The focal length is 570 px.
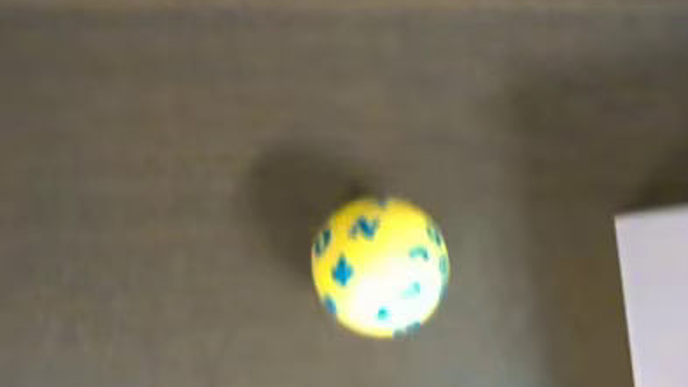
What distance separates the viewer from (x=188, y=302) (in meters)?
0.303

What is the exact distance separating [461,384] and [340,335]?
0.074m

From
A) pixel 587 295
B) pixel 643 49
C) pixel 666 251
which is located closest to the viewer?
pixel 666 251

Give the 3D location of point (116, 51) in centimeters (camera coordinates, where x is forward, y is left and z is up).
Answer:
(31.5, 12.1, 7.5)

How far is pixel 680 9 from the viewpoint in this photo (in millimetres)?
349

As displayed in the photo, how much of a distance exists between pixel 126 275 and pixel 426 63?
0.662ft

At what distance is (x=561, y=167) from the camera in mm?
330

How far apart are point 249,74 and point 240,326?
0.451 ft

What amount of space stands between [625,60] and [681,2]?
0.054 meters

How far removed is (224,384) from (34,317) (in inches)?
4.09

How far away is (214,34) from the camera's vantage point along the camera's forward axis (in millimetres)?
321

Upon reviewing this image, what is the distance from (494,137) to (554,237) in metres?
0.068

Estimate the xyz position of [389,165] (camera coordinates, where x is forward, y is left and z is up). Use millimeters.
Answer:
(321, -26, 15)

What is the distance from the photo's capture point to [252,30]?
32.3 cm

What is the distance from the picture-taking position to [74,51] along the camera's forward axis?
1.028ft

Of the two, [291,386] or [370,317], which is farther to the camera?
[291,386]

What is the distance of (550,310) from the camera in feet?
1.049

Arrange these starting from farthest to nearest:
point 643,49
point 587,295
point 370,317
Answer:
point 643,49, point 587,295, point 370,317

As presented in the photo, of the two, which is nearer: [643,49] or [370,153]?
[370,153]

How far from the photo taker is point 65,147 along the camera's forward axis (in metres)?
0.307

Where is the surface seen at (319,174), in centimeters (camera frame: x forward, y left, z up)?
(31.7, 1.3, 1.0)

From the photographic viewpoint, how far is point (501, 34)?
1.103ft

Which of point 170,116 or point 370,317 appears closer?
point 370,317
